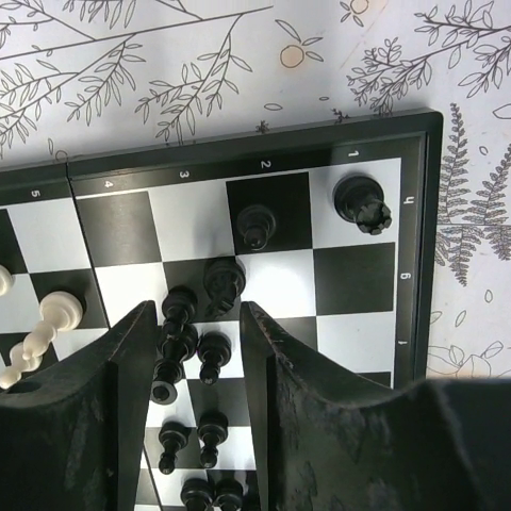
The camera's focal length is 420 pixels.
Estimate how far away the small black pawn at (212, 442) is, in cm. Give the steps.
Physical span ≈ 2.5 cm
Edges: (212, 412), (212, 466)
Span in pixels = 466 - 412 = 54 px
Distance = focal length × physical span / span in pixels = 420 × 2.5 / 54 = 19.4 cm
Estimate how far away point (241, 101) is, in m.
0.165
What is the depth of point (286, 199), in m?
0.161
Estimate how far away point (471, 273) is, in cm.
18.0
